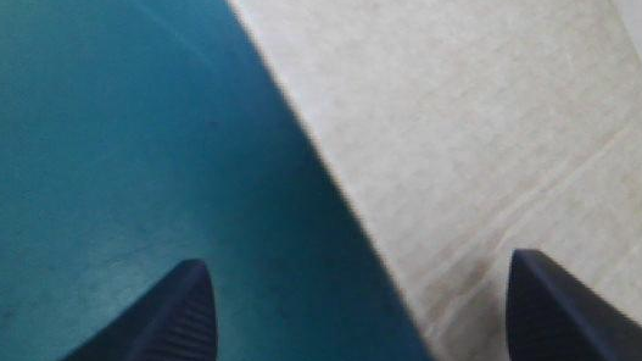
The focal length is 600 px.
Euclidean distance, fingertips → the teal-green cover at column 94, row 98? 5.5 inches
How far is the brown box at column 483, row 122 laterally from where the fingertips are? Right by 1.1 inches
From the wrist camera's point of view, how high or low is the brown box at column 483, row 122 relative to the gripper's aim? Up by 1.0 inches
